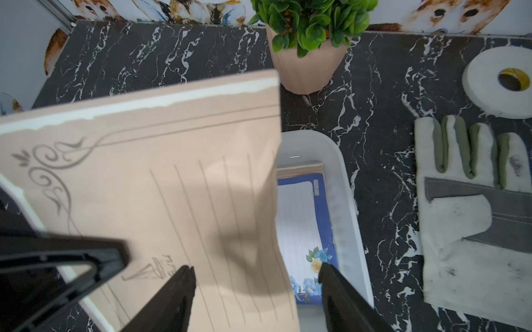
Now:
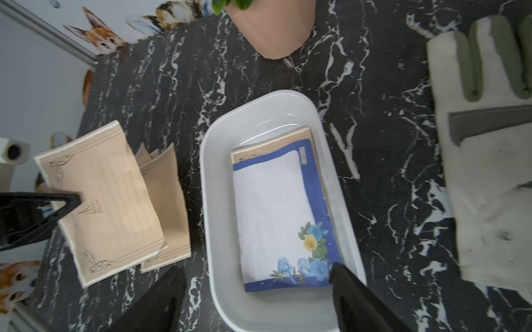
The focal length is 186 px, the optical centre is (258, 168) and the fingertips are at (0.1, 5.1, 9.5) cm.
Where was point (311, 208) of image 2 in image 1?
[320, 235]
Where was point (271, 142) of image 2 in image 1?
[287, 168]
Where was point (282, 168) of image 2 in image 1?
[296, 194]
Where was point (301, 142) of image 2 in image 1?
[314, 175]
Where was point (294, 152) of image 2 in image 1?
[308, 183]
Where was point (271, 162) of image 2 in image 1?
[286, 187]
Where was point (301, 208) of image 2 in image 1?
[311, 234]
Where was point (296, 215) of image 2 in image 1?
[306, 239]
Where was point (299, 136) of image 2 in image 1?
[313, 169]
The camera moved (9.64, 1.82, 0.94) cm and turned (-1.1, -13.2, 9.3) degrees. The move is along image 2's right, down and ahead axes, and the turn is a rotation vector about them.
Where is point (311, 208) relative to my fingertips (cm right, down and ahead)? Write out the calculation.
Match in image 1: (320, 235)
Lens distortion: small
With the camera's turn undone = (320, 235) rotated by (1.1, 13.2, -9.3) degrees = (383, 223)
Shift in x = 383 - 311 = 72 px
Pixels from centre = 383 - 258 = 125 px
Depth = (focal length * move right - pixels from centre * move ahead) / shift = (186 * 9.64 - 125 * 0.94) / 72 = (1793.04 - 117.5) / 72 = 1675.54 / 72 = 23.3 cm
Right of the camera: about 6.7 cm
Down from the camera: about 4.7 cm
Offset = (right, down, depth) - fingertips = (6.7, 4.7, 23.3) - (0.1, 5.1, 9.5) = (6.6, -0.4, 13.8) cm
Between the fingers? no
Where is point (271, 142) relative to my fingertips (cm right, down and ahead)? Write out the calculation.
Match in image 1: (287, 168)
Lens distortion: small
With the camera's turn undone = (287, 168) rotated by (1.1, 13.2, -9.3) degrees = (332, 156)
Shift in x = 332 - 271 = 61 px
Pixels from centre = 332 - 258 = 74 px
Depth = (focal length * move right - pixels from centre * move ahead) / shift = (186 * 9.64 - 74 * 0.94) / 61 = (1793.04 - 69.56) / 61 = 1723.48 / 61 = 28.3 cm
Right of the camera: about 2.1 cm
Down from the camera: about -3.7 cm
Offset = (right, down, depth) - fingertips = (2.1, -3.7, 28.3) - (0.1, 5.1, 9.5) = (2.0, -8.8, 18.8) cm
Between the fingers? no
